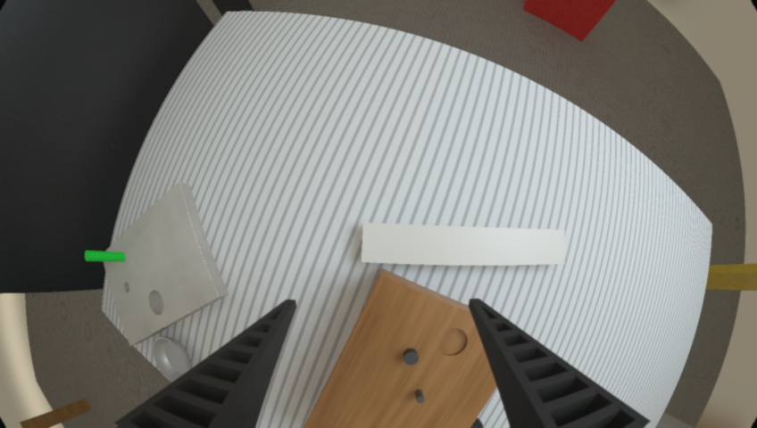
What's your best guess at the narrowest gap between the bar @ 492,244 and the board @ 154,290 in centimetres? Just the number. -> 14.7
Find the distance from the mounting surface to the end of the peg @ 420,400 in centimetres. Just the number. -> 1.2
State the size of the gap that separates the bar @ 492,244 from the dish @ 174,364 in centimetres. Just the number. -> 23.4
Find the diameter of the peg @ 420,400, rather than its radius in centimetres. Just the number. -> 0.6
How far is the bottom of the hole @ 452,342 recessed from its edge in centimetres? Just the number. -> 0.4
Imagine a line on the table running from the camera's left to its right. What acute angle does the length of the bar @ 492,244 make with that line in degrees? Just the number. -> 3
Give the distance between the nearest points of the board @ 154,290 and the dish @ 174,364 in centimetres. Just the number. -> 0.8
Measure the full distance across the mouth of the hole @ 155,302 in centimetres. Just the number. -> 2.9
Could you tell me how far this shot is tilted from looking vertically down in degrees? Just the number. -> 8
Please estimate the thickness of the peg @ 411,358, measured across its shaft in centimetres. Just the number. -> 1.0
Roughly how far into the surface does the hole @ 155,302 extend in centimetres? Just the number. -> 1.2
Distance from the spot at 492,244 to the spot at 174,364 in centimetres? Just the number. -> 38.4
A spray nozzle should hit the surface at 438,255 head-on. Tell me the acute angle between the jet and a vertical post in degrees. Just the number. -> 0
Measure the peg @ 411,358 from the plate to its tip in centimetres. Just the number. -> 0.8
